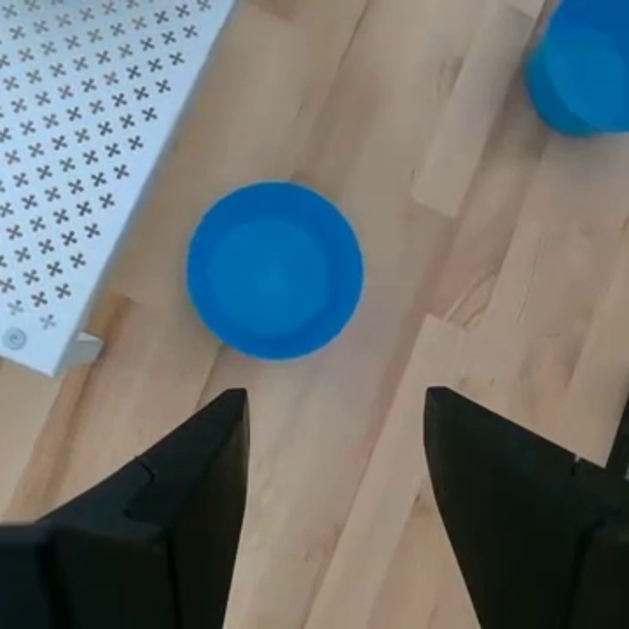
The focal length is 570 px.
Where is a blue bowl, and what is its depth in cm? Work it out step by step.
Location: (275, 254)
Edges: (212, 208), (337, 333)
Size in the image = √((337 − 212)² + (333 − 208)²) = 177 px
Real size ≈ 12.0 cm
Depth = focal length × real size / size in the image = 570 × 12.0 / 177 = 38.6 cm
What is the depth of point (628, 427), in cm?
46.9
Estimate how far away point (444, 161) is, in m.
0.455
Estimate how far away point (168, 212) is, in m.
0.414
